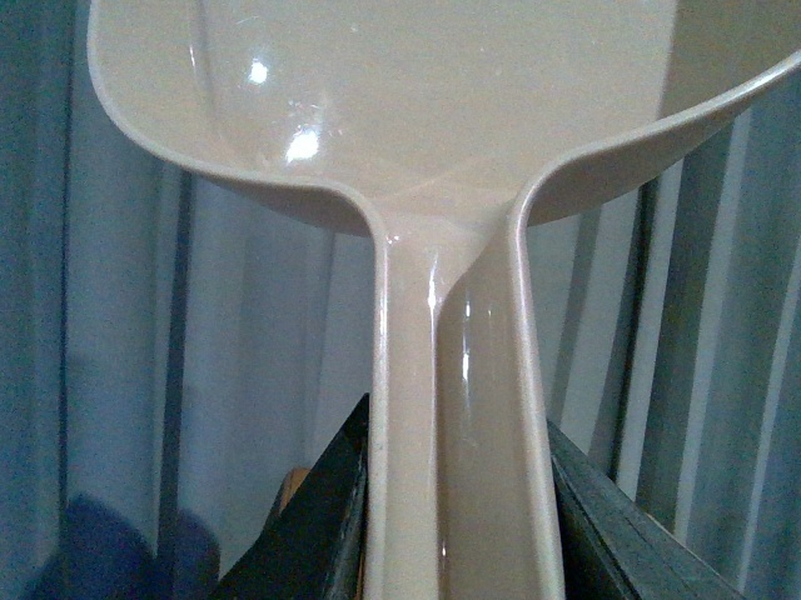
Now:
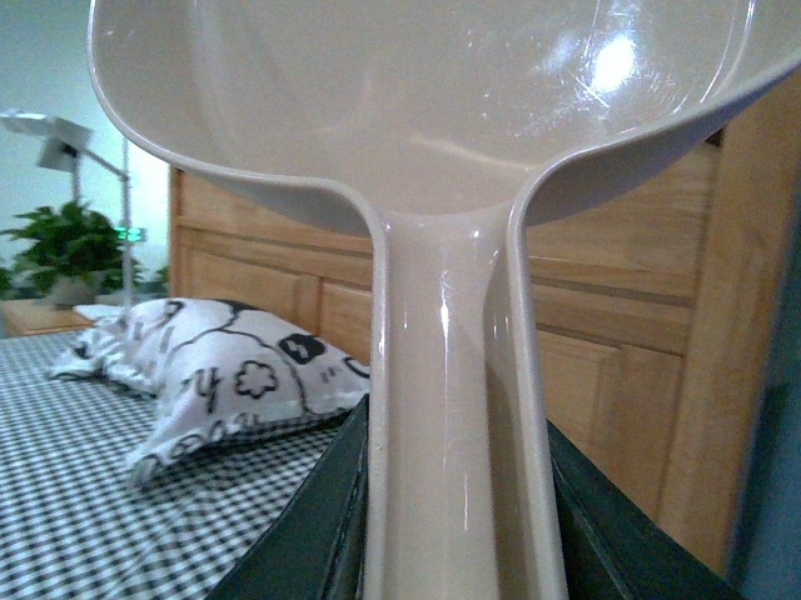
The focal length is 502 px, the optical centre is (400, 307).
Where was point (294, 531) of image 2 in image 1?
on the gripper
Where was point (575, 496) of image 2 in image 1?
on the gripper
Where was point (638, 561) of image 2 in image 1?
on the gripper
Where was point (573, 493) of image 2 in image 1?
on the gripper
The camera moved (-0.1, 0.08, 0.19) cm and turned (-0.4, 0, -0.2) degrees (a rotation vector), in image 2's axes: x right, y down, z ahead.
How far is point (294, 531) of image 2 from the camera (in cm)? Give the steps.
Match in image 1: it moves with the camera, so can't triangulate
Depth ~ 6.5 cm
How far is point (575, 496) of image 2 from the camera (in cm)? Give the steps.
Match in image 1: it moves with the camera, so can't triangulate
Depth ~ 7.3 cm
